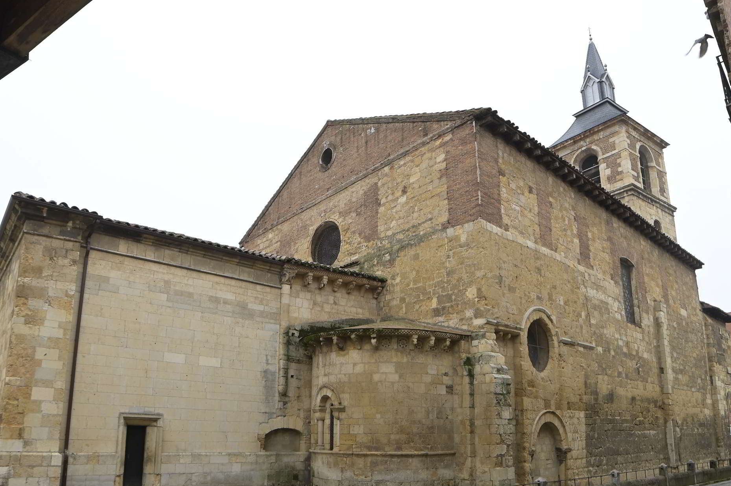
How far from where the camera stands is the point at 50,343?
1294cm

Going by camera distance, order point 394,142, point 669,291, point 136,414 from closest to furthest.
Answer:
point 136,414 < point 394,142 < point 669,291

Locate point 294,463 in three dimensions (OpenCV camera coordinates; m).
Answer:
(-2.12, 6.63, 15.78)

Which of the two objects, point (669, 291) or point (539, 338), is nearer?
point (539, 338)

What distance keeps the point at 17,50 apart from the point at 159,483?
13.4 metres

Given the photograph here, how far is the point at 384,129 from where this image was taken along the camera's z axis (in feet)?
69.6

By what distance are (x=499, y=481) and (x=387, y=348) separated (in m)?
4.64

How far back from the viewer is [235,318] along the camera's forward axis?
16.2 m

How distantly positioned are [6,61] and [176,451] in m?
13.3

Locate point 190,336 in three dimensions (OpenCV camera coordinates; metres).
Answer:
(-4.90, 2.71, 15.21)

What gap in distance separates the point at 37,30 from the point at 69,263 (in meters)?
12.6

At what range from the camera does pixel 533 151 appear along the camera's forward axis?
1970 cm

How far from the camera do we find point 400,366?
14.7 meters

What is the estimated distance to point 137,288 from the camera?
14.7m

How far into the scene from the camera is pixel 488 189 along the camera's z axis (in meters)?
17.6

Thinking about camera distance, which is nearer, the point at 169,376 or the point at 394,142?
the point at 169,376

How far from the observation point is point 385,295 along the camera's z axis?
19.2m

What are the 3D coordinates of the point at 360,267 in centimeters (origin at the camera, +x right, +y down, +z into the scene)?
(-21, 103, 2039)

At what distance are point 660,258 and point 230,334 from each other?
2199cm

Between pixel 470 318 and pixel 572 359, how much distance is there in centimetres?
523

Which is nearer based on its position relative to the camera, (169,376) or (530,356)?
(169,376)

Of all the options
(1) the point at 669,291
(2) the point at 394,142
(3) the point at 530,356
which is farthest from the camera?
(1) the point at 669,291

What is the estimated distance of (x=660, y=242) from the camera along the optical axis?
2748 centimetres
